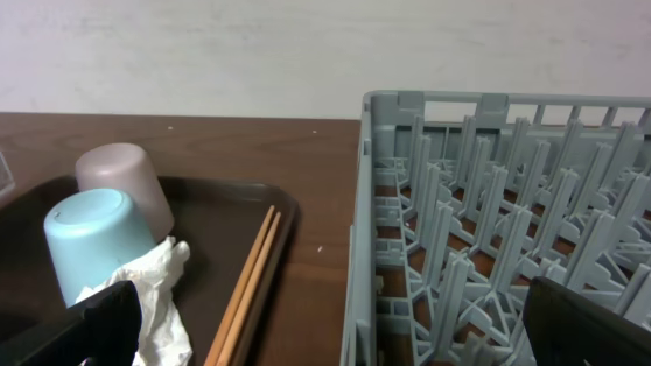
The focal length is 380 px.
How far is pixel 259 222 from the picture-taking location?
0.385m

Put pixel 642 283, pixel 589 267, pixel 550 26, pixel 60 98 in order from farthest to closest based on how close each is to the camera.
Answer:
pixel 60 98 > pixel 550 26 > pixel 589 267 > pixel 642 283

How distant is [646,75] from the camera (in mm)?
526

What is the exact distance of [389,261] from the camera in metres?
0.323

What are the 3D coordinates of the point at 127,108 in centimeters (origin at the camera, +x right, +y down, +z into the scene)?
(-33.0, -12.4, 63.2)

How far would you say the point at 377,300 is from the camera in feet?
0.935

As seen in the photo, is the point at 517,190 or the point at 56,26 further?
the point at 56,26

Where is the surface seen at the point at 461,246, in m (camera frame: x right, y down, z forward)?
(0.125, 0.058, 0.346)

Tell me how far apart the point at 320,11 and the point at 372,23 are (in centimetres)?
7.6

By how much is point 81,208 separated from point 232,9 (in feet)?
1.243

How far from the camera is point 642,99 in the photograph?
1.233 feet

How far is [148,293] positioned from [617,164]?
1.433 feet

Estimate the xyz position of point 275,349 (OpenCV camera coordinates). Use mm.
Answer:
(-34, 116, 267)

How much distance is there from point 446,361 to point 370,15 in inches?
17.55

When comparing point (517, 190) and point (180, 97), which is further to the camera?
point (180, 97)

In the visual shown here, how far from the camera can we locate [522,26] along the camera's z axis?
51.0 cm

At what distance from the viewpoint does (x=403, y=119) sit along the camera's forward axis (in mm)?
431

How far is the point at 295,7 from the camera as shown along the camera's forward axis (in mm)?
526

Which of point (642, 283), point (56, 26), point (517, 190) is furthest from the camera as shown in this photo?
point (56, 26)

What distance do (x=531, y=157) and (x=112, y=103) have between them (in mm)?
626

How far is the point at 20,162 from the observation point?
0.503m

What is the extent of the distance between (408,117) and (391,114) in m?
0.020

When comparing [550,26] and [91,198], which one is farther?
[550,26]
